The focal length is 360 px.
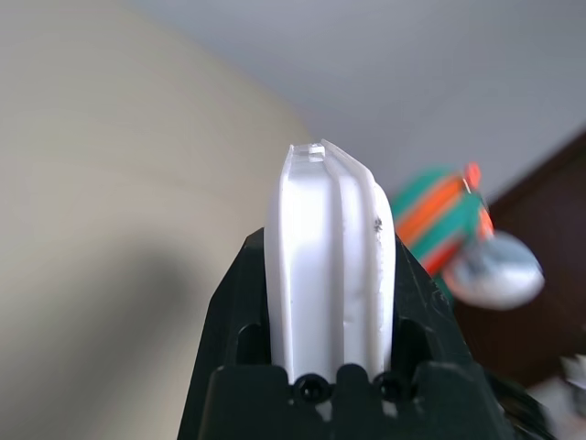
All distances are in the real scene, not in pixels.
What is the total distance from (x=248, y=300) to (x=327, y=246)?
21 millimetres

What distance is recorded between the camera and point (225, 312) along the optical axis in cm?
7.9

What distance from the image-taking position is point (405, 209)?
344mm

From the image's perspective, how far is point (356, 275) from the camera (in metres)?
0.075

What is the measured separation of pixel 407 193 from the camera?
1.152ft

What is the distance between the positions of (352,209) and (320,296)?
0.065 feet

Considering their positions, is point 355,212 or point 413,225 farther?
point 413,225

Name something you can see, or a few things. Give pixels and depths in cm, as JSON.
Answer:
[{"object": "pencil case", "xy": [330, 238], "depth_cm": 7.7}]

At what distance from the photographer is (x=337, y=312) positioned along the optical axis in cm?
7.4

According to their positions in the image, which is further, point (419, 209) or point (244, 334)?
point (419, 209)

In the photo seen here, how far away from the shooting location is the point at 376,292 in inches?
2.92

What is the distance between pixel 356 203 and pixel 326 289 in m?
0.020

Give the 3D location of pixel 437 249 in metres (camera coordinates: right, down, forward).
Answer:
(0.132, 0.027, 0.334)

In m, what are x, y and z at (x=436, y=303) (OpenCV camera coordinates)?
(0.031, 0.018, 0.079)

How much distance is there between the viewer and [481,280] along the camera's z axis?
0.327 meters

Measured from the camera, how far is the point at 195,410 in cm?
6.0
